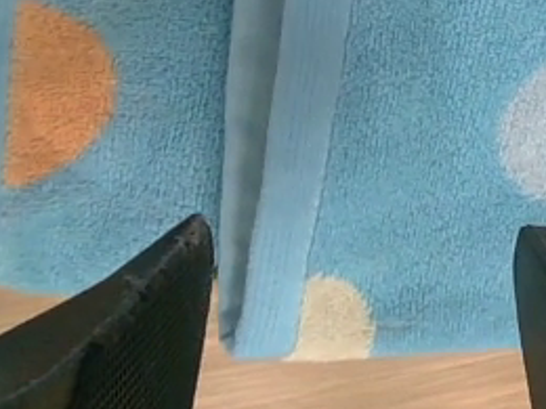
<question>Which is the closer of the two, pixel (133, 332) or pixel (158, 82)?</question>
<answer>pixel (133, 332)</answer>
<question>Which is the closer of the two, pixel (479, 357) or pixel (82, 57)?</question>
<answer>pixel (82, 57)</answer>
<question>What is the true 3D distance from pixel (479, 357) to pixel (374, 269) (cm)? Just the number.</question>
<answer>7.3</answer>
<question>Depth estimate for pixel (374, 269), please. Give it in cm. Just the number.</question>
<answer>20.7</answer>
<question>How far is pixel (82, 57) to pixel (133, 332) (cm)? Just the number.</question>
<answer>9.7</answer>
